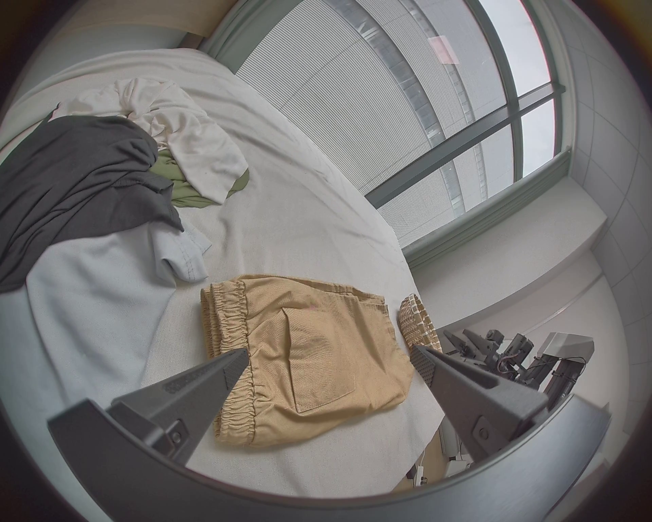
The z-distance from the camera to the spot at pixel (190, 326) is 144 mm.
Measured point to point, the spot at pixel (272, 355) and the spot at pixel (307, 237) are 264 mm apart.
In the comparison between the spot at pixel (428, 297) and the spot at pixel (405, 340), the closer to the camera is the spot at pixel (405, 340).
